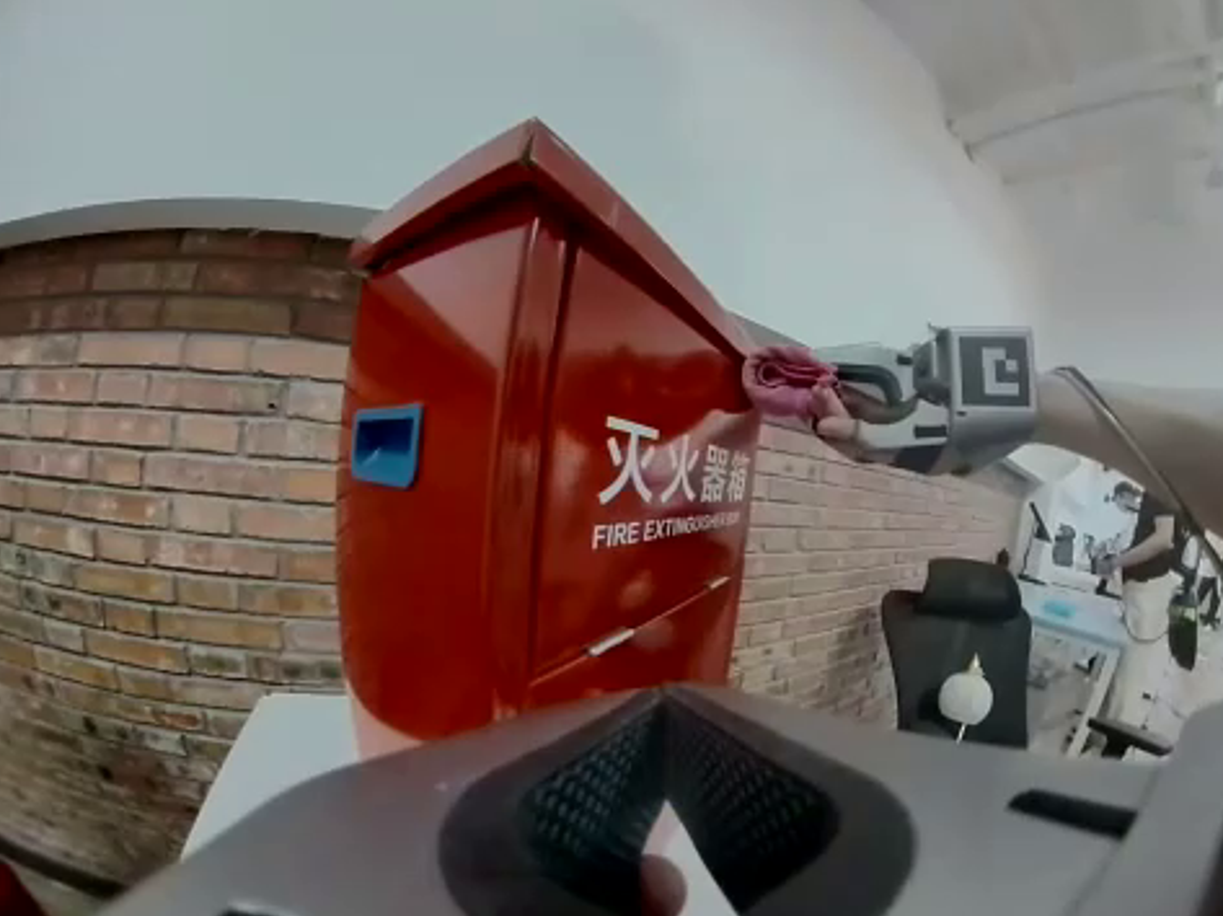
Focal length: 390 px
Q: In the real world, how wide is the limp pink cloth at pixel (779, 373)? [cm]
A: 7.1 centimeters.
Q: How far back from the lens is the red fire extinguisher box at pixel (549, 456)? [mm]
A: 153 millimeters.
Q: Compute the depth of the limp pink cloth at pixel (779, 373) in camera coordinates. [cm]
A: 29.8 centimeters.
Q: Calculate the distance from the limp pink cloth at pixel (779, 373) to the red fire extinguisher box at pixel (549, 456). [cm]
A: 21.8 centimeters.
